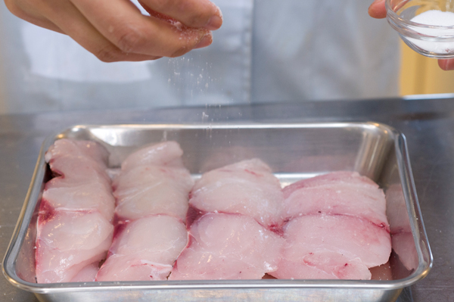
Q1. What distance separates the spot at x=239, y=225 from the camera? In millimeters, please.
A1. 369 mm.

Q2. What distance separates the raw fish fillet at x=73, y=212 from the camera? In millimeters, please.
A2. 372 mm.

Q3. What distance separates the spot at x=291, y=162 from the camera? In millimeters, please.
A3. 450 mm.

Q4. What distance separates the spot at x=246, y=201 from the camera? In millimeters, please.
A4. 384 mm.

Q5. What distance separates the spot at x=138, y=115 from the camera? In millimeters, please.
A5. 490 mm.

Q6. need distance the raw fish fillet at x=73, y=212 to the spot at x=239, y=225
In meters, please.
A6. 0.094 m.

